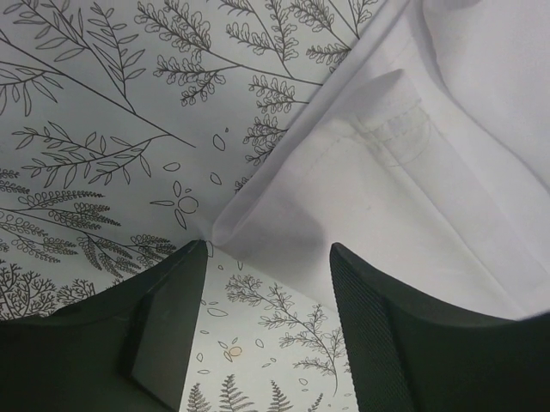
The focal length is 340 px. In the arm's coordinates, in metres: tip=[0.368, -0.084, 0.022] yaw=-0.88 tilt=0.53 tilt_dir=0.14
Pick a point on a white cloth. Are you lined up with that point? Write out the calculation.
White cloth: pixel (400, 179)
Where the gripper would land: (259, 239)
Error right in the picture ≈ 0.069 m
Error up in the picture ≈ 0.025 m
Picture right, in the arm's axes = (cos(yaw), sin(yaw)) = (cos(-0.88), sin(-0.88)) = (0.637, -0.771)
Picture up, in the arm's axes = (-sin(yaw), cos(yaw)) = (0.771, 0.637)
Move = error right × picture right + error up × picture up = 0.069 × (0.637, -0.771) + 0.025 × (0.771, 0.637) = (0.063, -0.037) m
Target = tip + move = (0.368, -0.084) + (0.063, -0.037) = (0.431, -0.121) m
Length of the move = √(0.063² + (-0.037)²) = 0.073 m
Lined up (within 0.02 m)? 0.073 ≥ 0.02, so no
